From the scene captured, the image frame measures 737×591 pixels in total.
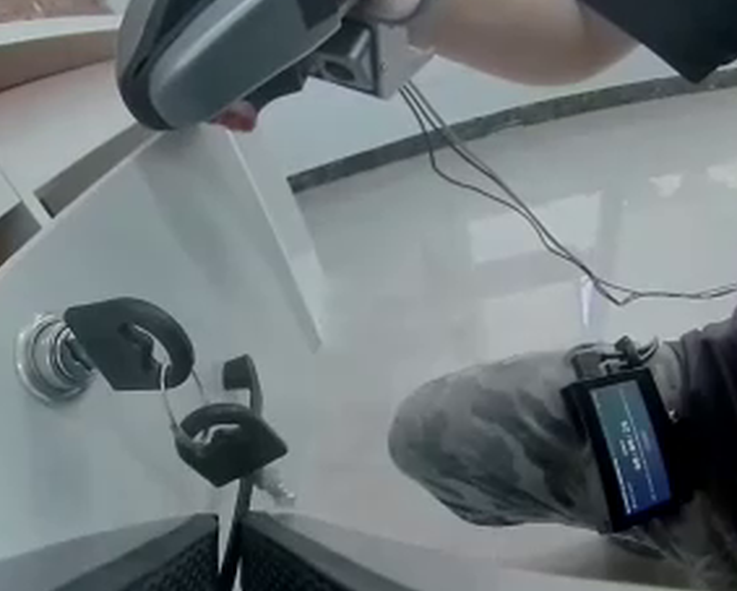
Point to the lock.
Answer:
(53, 357)

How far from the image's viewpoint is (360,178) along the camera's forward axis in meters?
1.710

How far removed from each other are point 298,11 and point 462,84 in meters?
1.834

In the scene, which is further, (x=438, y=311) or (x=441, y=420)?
(x=438, y=311)

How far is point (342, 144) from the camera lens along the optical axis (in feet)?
5.681

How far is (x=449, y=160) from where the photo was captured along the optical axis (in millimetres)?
1659

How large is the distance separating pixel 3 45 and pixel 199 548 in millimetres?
269

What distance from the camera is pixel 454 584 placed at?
7.0 cm

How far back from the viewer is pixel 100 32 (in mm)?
236

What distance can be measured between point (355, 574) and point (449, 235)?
120.6cm

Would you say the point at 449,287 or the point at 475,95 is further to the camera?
the point at 475,95

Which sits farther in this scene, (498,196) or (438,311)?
(498,196)

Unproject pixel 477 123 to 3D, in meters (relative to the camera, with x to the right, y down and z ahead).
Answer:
(0.509, -0.749, 1.741)

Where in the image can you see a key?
(227, 436)

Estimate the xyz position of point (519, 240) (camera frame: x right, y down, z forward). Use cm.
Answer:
(42.7, -15.1, 114.0)

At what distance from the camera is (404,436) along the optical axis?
1.300ft

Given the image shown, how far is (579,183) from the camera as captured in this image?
1.310 metres

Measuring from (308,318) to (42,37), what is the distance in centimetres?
81.6

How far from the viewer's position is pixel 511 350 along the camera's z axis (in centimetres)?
85.8
